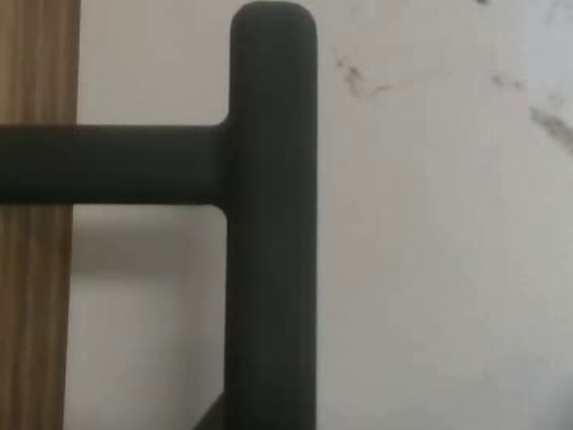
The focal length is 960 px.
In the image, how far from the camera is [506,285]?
0.217m

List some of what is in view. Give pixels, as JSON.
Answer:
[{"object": "handle", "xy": [274, 257]}]

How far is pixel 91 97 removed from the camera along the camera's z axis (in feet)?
0.756

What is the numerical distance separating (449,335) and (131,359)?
73 mm

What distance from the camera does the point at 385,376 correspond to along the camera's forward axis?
0.216m

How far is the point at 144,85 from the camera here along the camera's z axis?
0.230 metres

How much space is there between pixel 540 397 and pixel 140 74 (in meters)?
0.118

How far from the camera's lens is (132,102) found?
22.9cm

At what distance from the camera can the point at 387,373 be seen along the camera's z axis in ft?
0.709

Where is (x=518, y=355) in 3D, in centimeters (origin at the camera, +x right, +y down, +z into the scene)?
(5.1, 3.1, 21.5)

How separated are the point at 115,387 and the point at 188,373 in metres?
0.017

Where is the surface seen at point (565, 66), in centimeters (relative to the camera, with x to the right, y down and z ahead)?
(6.4, -3.4, 22.4)

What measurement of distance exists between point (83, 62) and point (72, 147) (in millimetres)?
88

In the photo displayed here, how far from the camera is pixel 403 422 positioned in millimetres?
214

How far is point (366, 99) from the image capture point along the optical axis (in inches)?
8.89
